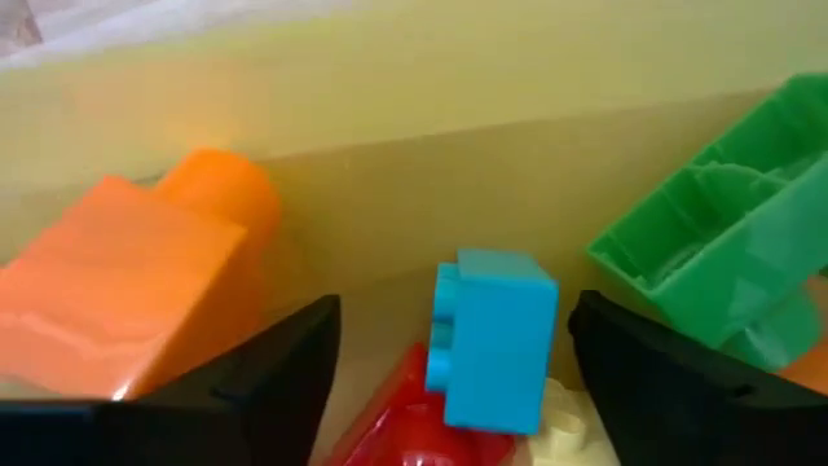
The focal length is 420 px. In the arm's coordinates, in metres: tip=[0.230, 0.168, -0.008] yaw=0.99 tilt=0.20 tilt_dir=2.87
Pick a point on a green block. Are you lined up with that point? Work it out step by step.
Green block: pixel (725, 246)
Spot straight below the gripper: (456, 310)
Offset right in the picture ≈ 0.051 m
Offset up in the picture ≈ 0.021 m
Picture right, in the arm's axes = (cos(yaw), sin(yaw)) = (cos(0.99), sin(0.99)) = (0.549, 0.836)
Picture up, in the arm's axes = (-sin(yaw), cos(yaw)) = (-0.836, 0.549)
Move = offset right × picture right + offset up × picture up = 0.051 × (0.549, 0.836) + 0.021 × (-0.836, 0.549) = (0.010, 0.054) m
Target = tip + move = (0.230, 0.168) + (0.010, 0.054) = (0.240, 0.222) m
Length of the move = √(0.010² + 0.054²) = 0.055 m
Lined up (within 0.02 m)? 0.055 ≥ 0.02, so no
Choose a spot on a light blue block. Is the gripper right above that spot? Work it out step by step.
Light blue block: pixel (498, 339)
Spot straight below the gripper: (456, 310)
Offset right in the picture ≈ 0.007 m
Offset up in the picture ≈ 0.004 m
Picture right, in the arm's axes = (cos(yaw), sin(yaw)) = (cos(0.99), sin(0.99)) = (0.549, 0.836)
Picture up, in the arm's axes = (-sin(yaw), cos(yaw)) = (-0.836, 0.549)
Move = offset right × picture right + offset up × picture up = 0.007 × (0.549, 0.836) + 0.004 × (-0.836, 0.549) = (0.000, 0.008) m
Target = tip + move = (0.230, 0.168) + (0.000, 0.008) = (0.230, 0.176) m
Length of the move = √(0.000² + 0.008²) = 0.008 m
Lined up (within 0.02 m)? 0.008 < 0.02, so yes
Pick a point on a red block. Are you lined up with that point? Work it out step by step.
Red block: pixel (390, 434)
Spot straight below the gripper: (456, 310)
Offset right in the picture ≈ -0.015 m
Offset up in the picture ≈ -0.024 m
Picture right, in the arm's axes = (cos(yaw), sin(yaw)) = (cos(0.99), sin(0.99)) = (0.549, 0.836)
Picture up, in the arm's axes = (-sin(yaw), cos(yaw)) = (-0.836, 0.549)
Move = offset right × picture right + offset up × picture up = -0.015 × (0.549, 0.836) + (-0.024) × (-0.836, 0.549) = (0.012, -0.026) m
Target = tip + move = (0.230, 0.168) + (0.012, -0.026) = (0.242, 0.142) m
Length of the move = √(0.012² + (-0.026)²) = 0.029 m
Lined up (within 0.02 m)? 0.029 ≥ 0.02, so no
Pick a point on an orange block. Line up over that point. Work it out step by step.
Orange block: pixel (118, 291)
Spot straight below the gripper: (456, 310)
Offset right in the picture ≈ -0.062 m
Offset up in the picture ≈ 0.014 m
Picture right, in the arm's axes = (cos(yaw), sin(yaw)) = (cos(0.99), sin(0.99)) = (0.549, 0.836)
Picture up, in the arm's axes = (-sin(yaw), cos(yaw)) = (-0.836, 0.549)
Move = offset right × picture right + offset up × picture up = -0.062 × (0.549, 0.836) + 0.014 × (-0.836, 0.549) = (-0.046, -0.044) m
Target = tip + move = (0.230, 0.168) + (-0.046, -0.044) = (0.184, 0.124) m
Length of the move = √((-0.046)² + (-0.044)²) = 0.064 m
Lined up already (within 0.02 m)? 0.064 ≥ 0.02, so no
